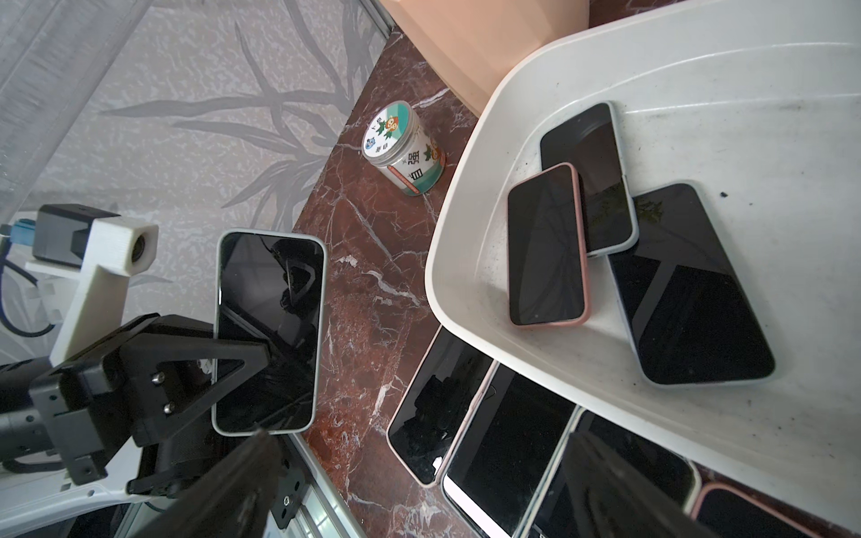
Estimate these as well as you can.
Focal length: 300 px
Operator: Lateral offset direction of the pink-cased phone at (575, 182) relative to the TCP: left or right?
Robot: right
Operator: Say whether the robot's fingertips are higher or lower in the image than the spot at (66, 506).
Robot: higher
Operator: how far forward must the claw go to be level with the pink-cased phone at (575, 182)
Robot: 227 millimeters
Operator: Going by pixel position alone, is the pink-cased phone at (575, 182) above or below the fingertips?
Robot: above
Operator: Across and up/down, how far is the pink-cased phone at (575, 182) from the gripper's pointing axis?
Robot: right: 143 millimeters / up: 31 millimeters
